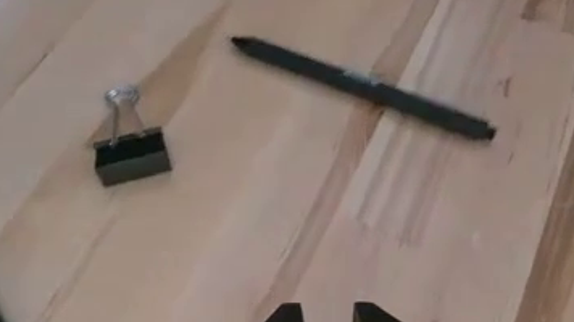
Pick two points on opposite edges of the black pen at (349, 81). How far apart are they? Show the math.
Actual size ≈ 13.9 cm
Opposite edges: (233, 38), (494, 135)
Size in pixels = √((494 - 233)² + (135 - 38)²) = 278 px
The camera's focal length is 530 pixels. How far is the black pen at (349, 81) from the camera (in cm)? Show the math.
Distance from the camera = focal length × actual size / size in pixels = 530 × 13.9 / 278 = 26.5 cm
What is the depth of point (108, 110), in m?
0.261
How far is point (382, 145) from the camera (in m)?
0.250
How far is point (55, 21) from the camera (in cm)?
28.6
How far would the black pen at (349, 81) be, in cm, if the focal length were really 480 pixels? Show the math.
Distance from the camera = focal length × actual size / size in pixels = 480 × 13.9 / 278 = 24.0 cm
